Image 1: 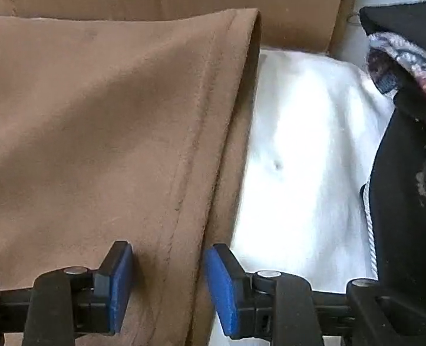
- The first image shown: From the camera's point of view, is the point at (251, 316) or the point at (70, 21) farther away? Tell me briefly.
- Probably the point at (70, 21).
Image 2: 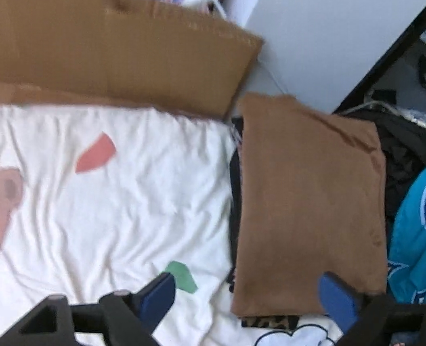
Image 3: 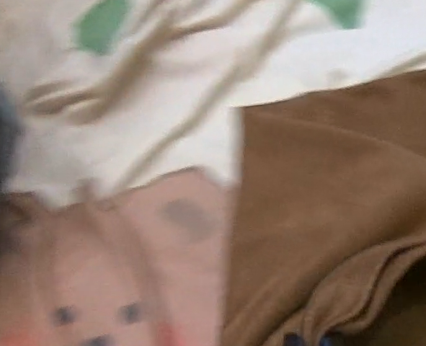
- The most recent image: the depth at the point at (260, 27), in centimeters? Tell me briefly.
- Around 30.3cm.
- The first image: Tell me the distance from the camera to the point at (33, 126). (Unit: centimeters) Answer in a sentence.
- It's roughly 20.0cm from the lens.
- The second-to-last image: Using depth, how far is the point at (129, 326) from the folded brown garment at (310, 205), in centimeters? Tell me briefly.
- Estimated: 35.2cm.
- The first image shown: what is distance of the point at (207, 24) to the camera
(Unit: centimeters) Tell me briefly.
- Estimated at 22.3cm.
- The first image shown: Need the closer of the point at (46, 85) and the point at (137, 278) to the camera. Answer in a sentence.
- The nearer one is the point at (137, 278).
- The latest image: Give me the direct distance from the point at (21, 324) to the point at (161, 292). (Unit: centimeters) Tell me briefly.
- Just about 8.3cm.
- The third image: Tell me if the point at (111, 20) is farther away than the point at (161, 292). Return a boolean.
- true
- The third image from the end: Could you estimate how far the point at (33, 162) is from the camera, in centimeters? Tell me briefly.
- Close to 19.0cm.
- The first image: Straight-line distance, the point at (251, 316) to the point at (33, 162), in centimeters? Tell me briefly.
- Straight line: 13.5cm.
